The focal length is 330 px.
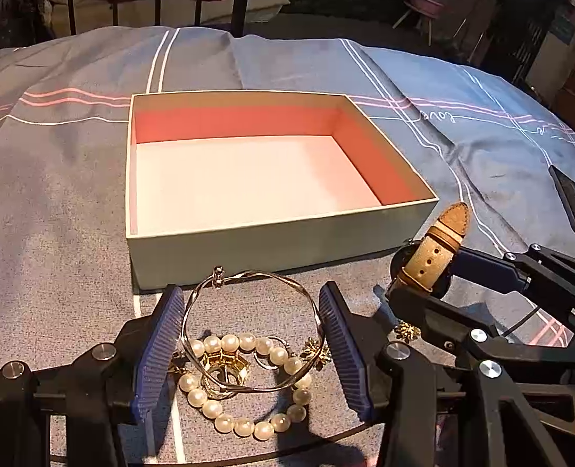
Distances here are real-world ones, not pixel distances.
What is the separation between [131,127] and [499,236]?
1.133 feet

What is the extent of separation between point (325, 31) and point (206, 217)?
2.25 m

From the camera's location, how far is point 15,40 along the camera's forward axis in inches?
42.41

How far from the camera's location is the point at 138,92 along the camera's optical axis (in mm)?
303

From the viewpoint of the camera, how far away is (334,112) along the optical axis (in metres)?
0.31

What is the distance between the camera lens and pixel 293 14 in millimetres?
2101

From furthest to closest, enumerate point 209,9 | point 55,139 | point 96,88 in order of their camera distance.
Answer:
point 209,9
point 96,88
point 55,139

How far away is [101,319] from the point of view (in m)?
0.16

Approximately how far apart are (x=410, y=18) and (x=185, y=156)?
3.20m

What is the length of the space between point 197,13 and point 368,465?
0.95m

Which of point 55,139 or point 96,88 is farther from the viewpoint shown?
point 96,88

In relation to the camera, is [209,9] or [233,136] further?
[209,9]

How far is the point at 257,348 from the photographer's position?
168 mm

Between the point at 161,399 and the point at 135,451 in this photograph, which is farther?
the point at 161,399

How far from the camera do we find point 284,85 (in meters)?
0.37

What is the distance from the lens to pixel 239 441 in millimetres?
135

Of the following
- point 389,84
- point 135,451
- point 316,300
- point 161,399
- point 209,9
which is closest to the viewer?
point 135,451

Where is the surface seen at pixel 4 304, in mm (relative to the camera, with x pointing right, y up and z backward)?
(-168, -48, -139)

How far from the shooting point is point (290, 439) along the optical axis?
0.14 m

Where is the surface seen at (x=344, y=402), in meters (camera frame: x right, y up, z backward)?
(0.033, -0.092, -0.160)

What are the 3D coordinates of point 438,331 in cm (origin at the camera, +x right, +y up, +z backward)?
(6.4, -4.2, -12.4)

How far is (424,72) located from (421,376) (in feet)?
1.91

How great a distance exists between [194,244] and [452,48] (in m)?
3.23
